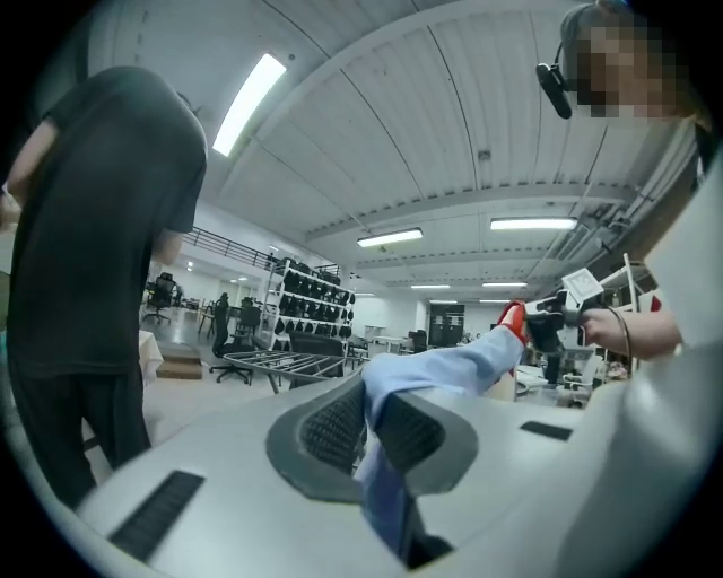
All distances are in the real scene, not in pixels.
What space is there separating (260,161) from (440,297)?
5608 millimetres

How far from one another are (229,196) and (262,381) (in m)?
3.20

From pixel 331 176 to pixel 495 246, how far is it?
341.2cm

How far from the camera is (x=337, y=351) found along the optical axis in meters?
1.23

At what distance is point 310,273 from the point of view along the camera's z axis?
3.43 meters

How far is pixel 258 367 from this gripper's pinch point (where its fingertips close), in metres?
0.73

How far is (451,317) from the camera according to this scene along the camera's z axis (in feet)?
17.86

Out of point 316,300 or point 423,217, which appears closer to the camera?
point 423,217

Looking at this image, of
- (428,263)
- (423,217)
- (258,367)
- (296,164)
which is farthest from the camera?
(428,263)

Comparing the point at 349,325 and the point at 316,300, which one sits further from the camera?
the point at 349,325

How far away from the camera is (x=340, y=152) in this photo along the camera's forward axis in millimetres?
1639

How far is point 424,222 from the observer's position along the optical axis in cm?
280.0

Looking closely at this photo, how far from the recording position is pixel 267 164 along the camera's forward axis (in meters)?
1.79

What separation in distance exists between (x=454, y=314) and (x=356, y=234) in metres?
4.28

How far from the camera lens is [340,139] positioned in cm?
145.9

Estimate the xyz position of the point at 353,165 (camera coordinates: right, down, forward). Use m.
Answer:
(-0.139, -1.559, 1.815)

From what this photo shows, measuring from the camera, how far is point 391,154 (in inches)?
62.28

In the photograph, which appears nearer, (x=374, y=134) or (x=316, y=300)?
(x=374, y=134)

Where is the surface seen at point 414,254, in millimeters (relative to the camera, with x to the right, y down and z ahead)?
(1257, -935, 4153)

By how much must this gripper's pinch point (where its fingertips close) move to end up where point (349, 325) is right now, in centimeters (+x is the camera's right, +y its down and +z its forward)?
(-38.0, 82.1, 415.1)

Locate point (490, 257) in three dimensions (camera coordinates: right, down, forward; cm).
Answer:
(279.1, -74.2, 321.8)

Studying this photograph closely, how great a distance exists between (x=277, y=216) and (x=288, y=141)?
184.1 cm

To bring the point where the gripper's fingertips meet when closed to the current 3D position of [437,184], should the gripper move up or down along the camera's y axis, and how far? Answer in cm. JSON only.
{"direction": "up", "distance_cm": 144.5}

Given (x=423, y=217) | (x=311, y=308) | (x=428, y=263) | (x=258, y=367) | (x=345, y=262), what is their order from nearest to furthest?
(x=258, y=367) → (x=423, y=217) → (x=311, y=308) → (x=428, y=263) → (x=345, y=262)

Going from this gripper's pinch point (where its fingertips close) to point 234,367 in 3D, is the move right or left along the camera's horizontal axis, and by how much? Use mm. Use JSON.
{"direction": "left", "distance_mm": 1966}

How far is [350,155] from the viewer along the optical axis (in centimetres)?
166.2

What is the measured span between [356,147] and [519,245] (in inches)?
138.88
